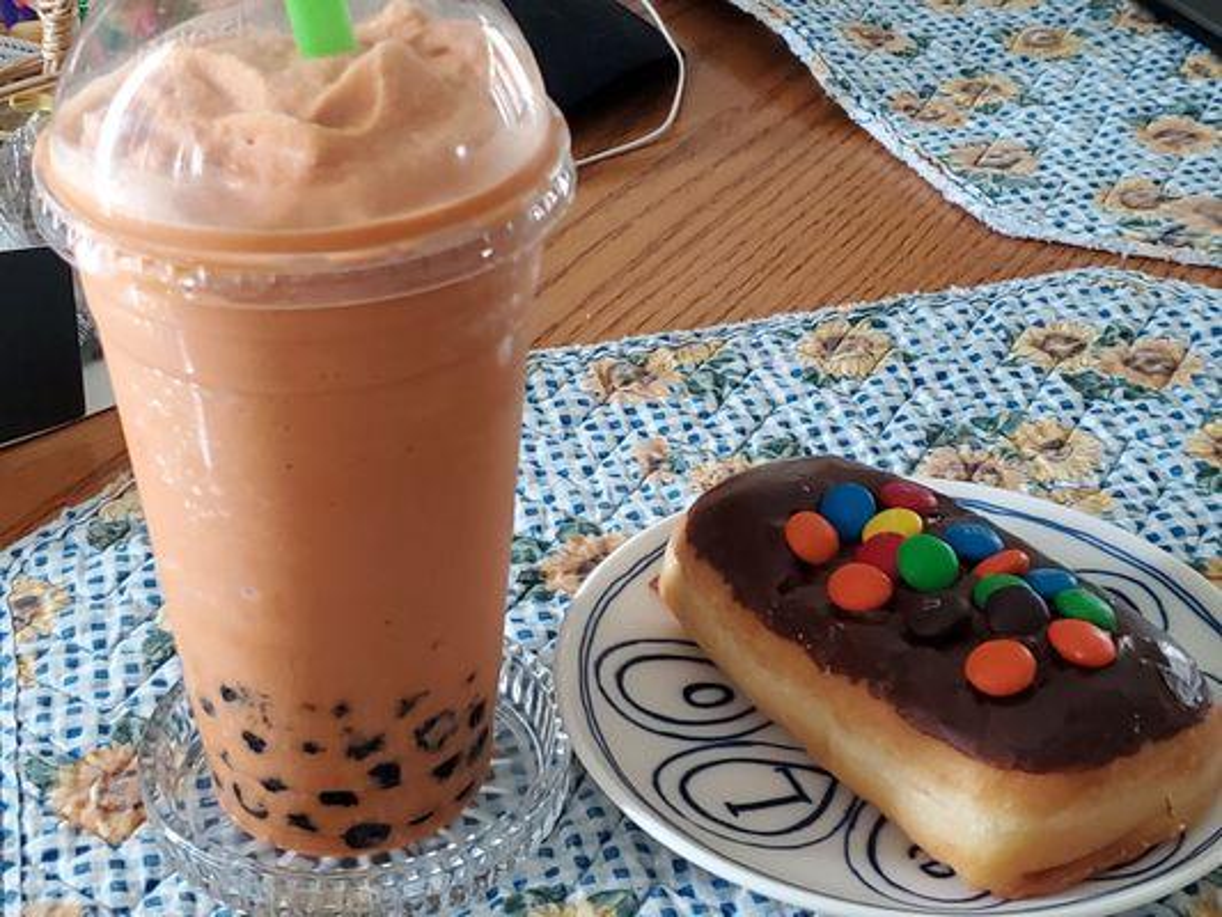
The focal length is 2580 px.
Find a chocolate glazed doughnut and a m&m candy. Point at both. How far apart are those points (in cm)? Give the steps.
Chocolate glazed doughnut: at (950, 672), depth ≈ 47.9 cm
M&m candy: at (931, 617), depth ≈ 48.7 cm
Gap in the image plane ≈ 1.0 cm
Depth gap = 48.7 - 47.9 = 0.8 cm
Straight-line distance = √(gap in the image plane² + depth gap²) = √(1.0² + 0.8²) = 1.3 cm
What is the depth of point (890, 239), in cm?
71.5
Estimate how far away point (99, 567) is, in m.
0.562
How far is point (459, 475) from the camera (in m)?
0.451
